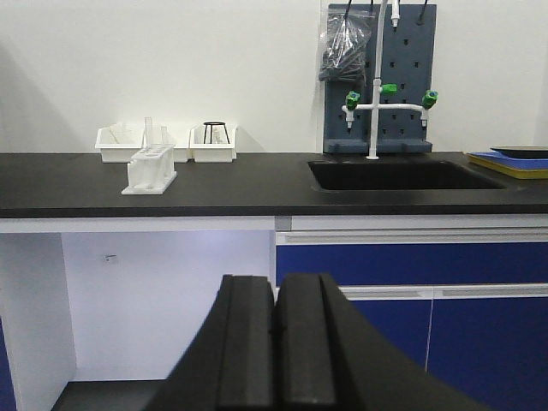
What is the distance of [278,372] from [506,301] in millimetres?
1154

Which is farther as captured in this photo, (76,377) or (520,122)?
(520,122)

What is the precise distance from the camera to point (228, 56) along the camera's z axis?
159.7 centimetres

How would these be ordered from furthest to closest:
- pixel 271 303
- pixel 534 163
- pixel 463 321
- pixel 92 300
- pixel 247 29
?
pixel 247 29 > pixel 92 300 > pixel 534 163 > pixel 463 321 > pixel 271 303

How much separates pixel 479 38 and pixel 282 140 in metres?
0.833

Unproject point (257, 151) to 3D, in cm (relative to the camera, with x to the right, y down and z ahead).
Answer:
(-6.7, -16.2, 169.0)

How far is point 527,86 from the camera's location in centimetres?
165.5

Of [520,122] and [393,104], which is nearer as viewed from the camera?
[393,104]

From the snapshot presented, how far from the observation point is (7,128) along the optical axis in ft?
5.362

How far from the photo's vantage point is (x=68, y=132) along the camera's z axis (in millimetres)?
1648

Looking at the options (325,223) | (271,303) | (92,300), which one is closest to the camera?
(271,303)

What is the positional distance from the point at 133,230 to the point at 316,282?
931mm

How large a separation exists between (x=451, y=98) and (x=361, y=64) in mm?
410

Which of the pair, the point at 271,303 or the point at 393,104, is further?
the point at 393,104

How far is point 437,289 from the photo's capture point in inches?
41.00

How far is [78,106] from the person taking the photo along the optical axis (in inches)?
63.95

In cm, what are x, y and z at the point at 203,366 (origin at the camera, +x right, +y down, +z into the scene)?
(-1.3, 3.2, 7.9)

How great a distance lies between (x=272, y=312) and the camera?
99mm

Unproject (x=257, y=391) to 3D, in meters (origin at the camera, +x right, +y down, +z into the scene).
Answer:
(-0.003, 0.034, 0.073)

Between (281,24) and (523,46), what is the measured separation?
92.3cm

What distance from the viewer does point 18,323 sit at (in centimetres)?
111.7

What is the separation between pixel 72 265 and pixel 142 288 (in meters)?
0.235

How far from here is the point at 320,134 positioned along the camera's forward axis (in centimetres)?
167.2
